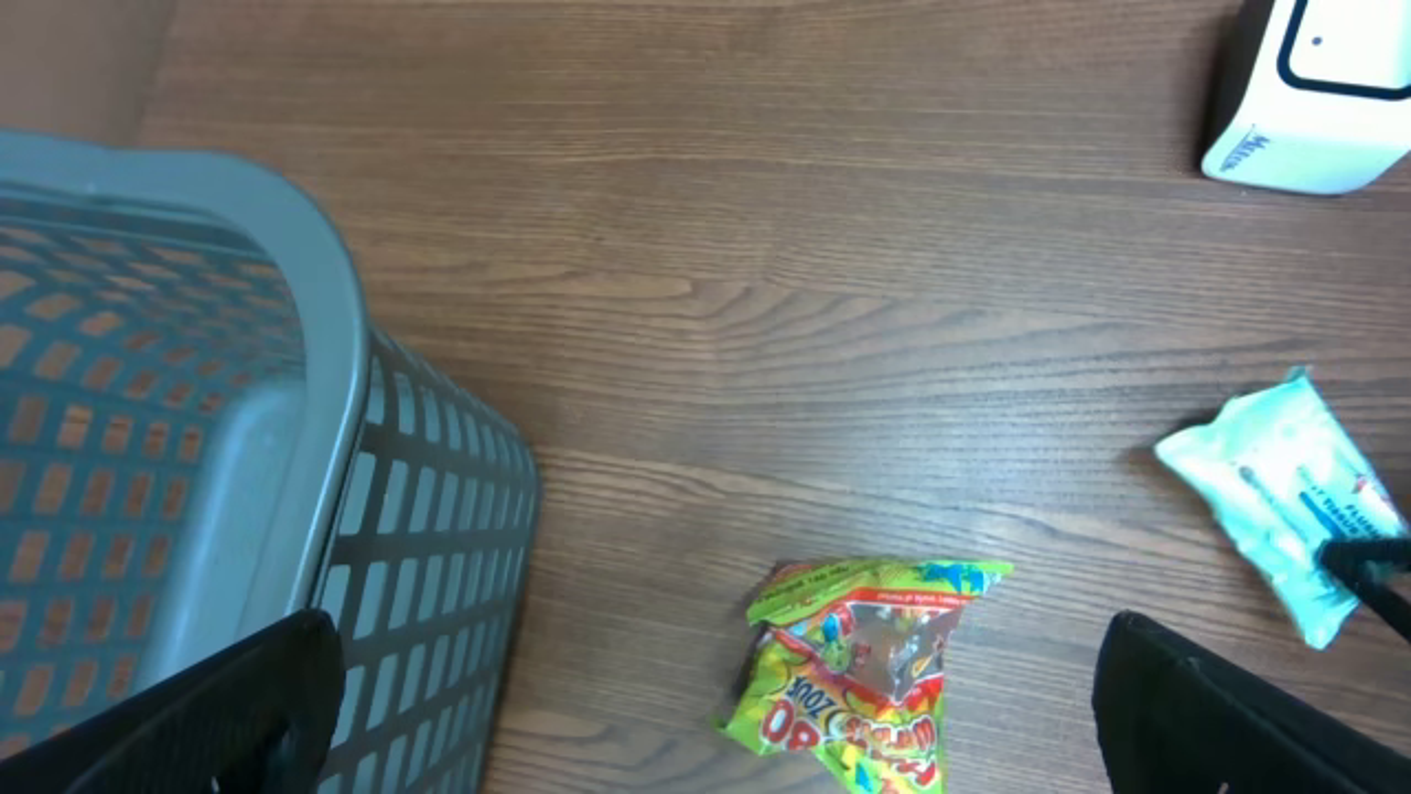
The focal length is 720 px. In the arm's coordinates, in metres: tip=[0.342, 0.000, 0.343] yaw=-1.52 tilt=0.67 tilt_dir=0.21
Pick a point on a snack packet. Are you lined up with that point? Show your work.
Snack packet: at (841, 702)
Spot straight below the gripper: (776, 572)
Error right in the picture ≈ 0.035 m
Error up in the picture ≈ -0.067 m
Picture right, in the arm's axes = (cos(yaw), sin(yaw)) = (cos(-1.52), sin(-1.52)) = (0.051, -0.999)
Picture up, in the arm's axes = (-sin(yaw), cos(yaw)) = (0.999, 0.051)
Move = error right · picture right + error up · picture up = 0.035 · (0.051, -0.999) + (-0.067) · (0.999, 0.051) = (-0.065, -0.038) m
New position = tip + move = (0.342, 0.000) + (-0.065, -0.038) = (0.277, -0.038) m
Length of the move = √((-0.065)² + (-0.038)²) = 0.075 m
Lined up (within 0.02 m)? 0.075 ≥ 0.02, so no
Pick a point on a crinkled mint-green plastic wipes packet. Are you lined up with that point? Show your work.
Crinkled mint-green plastic wipes packet: at (1271, 462)
Spot straight below the gripper: (776, 572)
Error right in the picture ≈ 0.262 m
Error up in the picture ≈ 0.061 m
Picture right, in the arm's axes = (cos(yaw), sin(yaw)) = (cos(-1.52), sin(-1.52)) = (0.051, -0.999)
Picture up, in the arm's axes = (-sin(yaw), cos(yaw)) = (0.999, 0.051)
Move = error right · picture right + error up · picture up = 0.262 · (0.051, -0.999) + 0.061 · (0.999, 0.051) = (0.074, -0.259) m
New position = tip + move = (0.342, 0.000) + (0.074, -0.259) = (0.416, -0.259) m
Length of the move = √(0.074² + (-0.259)²) = 0.269 m
Lined up (within 0.02 m)? 0.269 ≥ 0.02, so no
